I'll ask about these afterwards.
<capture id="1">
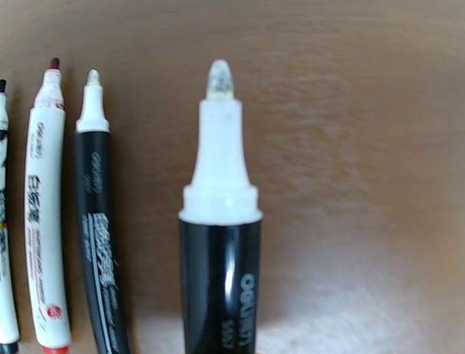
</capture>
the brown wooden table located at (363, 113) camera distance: 12.7 centimeters
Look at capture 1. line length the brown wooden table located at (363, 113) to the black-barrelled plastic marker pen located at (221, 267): 10.2 centimeters
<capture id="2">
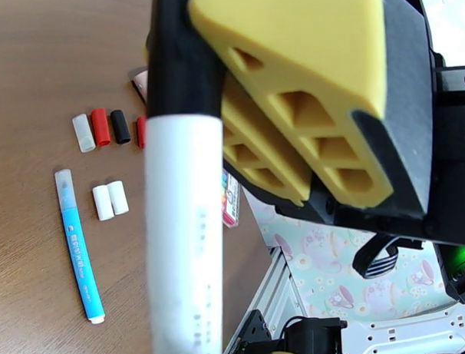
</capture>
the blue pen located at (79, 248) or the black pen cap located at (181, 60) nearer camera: the black pen cap
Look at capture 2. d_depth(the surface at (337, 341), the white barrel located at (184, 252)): 27.6 centimeters
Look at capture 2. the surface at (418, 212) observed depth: 6.4 centimeters
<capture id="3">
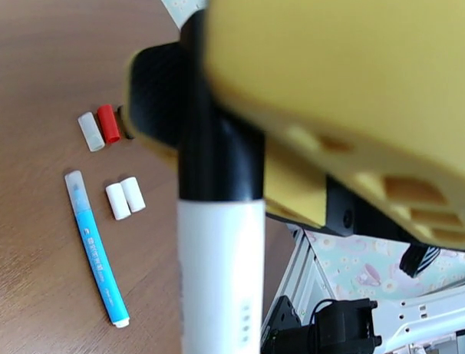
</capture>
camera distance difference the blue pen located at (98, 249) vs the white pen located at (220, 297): 19.3 centimeters
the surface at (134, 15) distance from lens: 45.1 centimeters
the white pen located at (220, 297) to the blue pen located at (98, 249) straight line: 22.3 centimeters
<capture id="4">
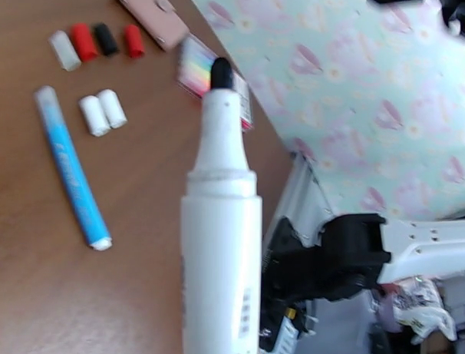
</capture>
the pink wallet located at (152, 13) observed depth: 36.4 centimeters
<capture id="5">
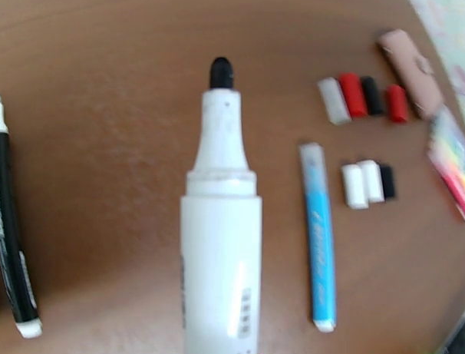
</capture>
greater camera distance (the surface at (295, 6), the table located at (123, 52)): the surface at (295, 6)
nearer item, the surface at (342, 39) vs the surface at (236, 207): the surface at (236, 207)
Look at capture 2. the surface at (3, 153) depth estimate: 21.2 centimeters
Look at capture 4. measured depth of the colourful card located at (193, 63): 40.5 centimeters
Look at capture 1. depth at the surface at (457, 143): 12.7 centimeters
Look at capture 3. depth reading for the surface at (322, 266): 67.0 centimeters
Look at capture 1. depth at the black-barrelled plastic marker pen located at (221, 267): 5.4 centimeters
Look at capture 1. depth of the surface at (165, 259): 12.3 centimeters
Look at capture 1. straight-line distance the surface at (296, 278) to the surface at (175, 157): 6.8 centimeters
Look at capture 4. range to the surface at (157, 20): 36.8 centimeters
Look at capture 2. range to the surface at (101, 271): 26.6 centimeters
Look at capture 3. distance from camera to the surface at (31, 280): 18.8 centimeters
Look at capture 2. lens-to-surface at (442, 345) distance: 28.5 centimeters
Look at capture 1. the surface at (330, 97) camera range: 12.7 centimeters
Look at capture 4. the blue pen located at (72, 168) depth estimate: 21.6 centimeters
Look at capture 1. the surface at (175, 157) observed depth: 12.5 centimeters
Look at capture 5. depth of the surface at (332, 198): 24.3 centimeters
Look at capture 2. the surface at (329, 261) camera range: 65.1 centimeters
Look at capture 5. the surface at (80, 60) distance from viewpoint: 18.3 centimeters
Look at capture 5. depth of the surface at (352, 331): 23.0 centimeters
